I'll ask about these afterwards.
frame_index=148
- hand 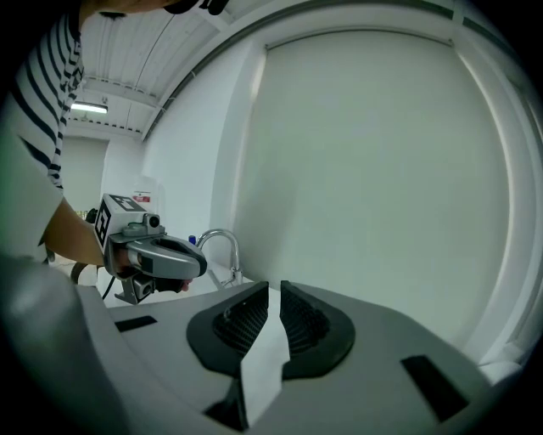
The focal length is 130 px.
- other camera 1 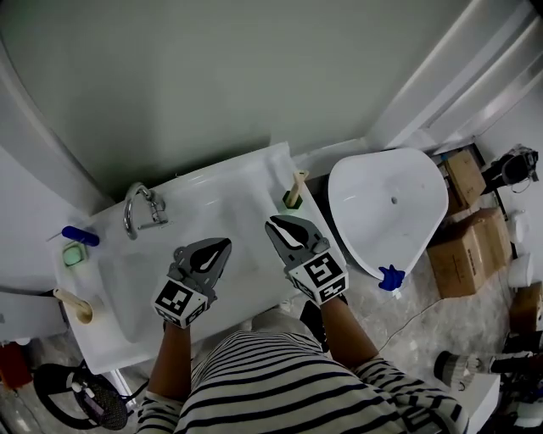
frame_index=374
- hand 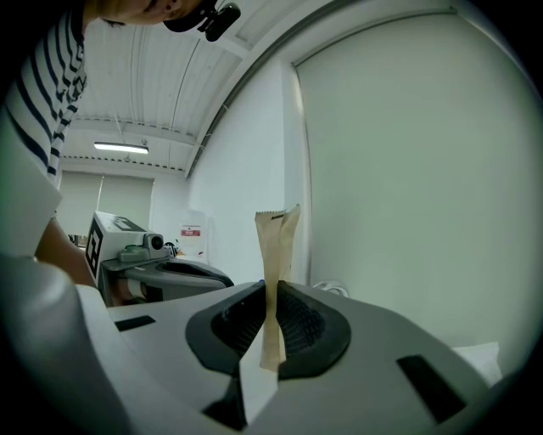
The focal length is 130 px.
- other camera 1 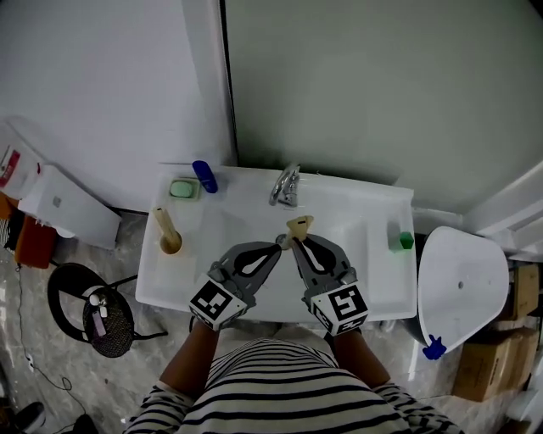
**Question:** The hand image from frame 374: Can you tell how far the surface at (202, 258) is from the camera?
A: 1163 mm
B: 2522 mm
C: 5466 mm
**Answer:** A

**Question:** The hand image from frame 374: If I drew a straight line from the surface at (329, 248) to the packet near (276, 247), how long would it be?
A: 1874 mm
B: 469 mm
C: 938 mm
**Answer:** B

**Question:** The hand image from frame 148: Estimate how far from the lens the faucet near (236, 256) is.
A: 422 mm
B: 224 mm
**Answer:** A

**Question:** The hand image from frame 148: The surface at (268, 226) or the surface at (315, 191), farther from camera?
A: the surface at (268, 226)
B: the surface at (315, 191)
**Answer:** A

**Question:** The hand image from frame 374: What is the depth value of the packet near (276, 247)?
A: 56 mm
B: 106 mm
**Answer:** B

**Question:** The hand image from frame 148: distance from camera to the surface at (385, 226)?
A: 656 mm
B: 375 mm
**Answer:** B

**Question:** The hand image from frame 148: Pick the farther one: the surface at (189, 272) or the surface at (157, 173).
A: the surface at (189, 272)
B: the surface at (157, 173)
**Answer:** B

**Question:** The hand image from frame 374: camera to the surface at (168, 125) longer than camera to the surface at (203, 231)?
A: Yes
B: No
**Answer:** A

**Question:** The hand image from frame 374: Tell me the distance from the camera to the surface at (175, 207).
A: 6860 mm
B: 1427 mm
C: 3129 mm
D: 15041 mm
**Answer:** C

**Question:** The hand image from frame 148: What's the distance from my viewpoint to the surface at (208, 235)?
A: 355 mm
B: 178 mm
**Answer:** A

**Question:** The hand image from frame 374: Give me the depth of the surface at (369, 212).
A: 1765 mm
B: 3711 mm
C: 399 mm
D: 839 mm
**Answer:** C

